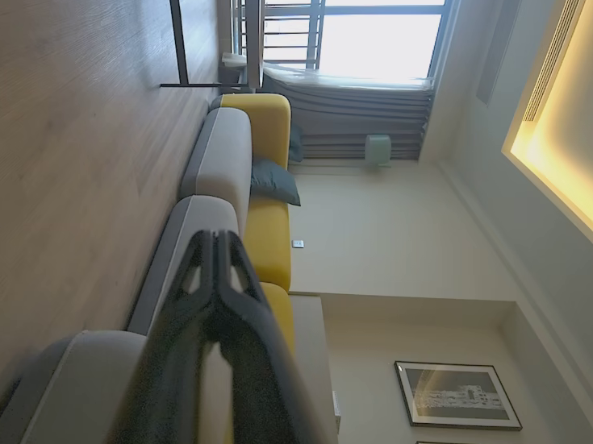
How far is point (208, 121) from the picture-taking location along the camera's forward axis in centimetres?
258.6

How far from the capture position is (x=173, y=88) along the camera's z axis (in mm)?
1855

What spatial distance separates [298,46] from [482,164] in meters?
1.90

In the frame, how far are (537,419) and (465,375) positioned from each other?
400mm

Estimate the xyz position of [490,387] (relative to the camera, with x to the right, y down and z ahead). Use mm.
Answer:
(1133, 976, 2624)

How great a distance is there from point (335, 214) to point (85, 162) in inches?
100.07

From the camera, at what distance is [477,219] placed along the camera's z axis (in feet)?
11.37

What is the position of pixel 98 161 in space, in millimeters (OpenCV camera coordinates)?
(-575, -175, 1071)

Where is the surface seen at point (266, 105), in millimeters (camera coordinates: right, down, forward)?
(-224, -866, 2905)

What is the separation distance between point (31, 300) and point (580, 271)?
2.88 metres

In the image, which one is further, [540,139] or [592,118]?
[540,139]

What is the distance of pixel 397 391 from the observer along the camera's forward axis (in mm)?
2482

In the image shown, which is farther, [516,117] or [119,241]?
[516,117]

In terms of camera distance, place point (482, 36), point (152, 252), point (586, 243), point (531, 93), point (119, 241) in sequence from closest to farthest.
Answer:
1. point (119, 241)
2. point (152, 252)
3. point (586, 243)
4. point (531, 93)
5. point (482, 36)

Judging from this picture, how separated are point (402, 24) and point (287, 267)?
99.78 inches

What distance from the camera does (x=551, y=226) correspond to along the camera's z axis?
284.1 cm

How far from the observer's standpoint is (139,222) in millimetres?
1446

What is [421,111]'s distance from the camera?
3.84 m

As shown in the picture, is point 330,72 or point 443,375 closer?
point 443,375

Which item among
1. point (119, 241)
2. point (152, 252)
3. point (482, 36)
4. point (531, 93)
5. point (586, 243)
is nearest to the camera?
point (119, 241)

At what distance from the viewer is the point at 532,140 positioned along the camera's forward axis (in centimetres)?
310.6

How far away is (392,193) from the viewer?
12.144 feet

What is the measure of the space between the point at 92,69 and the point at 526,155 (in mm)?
3071
